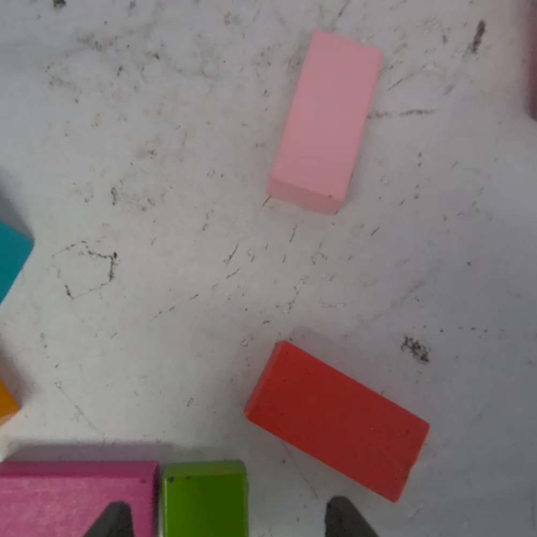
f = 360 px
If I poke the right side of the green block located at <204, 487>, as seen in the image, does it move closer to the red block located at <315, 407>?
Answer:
no
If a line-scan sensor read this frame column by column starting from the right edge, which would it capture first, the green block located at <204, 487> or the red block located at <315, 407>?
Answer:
the red block
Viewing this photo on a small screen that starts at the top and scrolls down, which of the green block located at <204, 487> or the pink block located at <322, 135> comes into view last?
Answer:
the green block
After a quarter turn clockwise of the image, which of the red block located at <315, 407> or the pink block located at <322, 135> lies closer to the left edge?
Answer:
the red block
